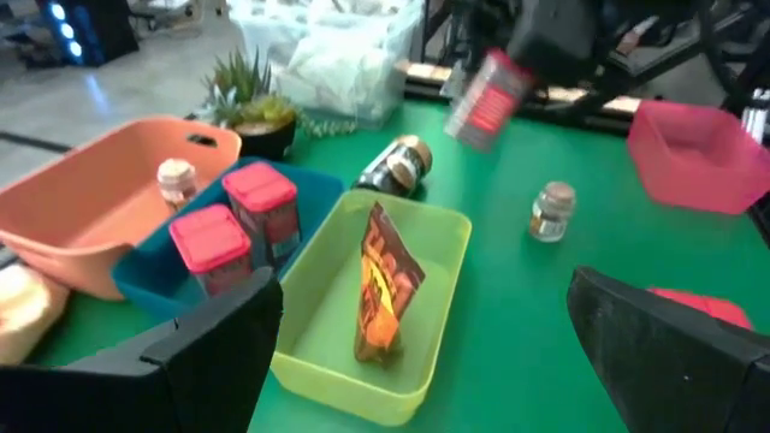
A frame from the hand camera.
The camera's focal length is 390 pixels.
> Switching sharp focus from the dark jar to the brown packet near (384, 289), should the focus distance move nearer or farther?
nearer
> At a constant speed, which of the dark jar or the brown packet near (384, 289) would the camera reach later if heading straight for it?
the dark jar
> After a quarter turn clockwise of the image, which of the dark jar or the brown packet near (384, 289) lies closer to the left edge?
the brown packet
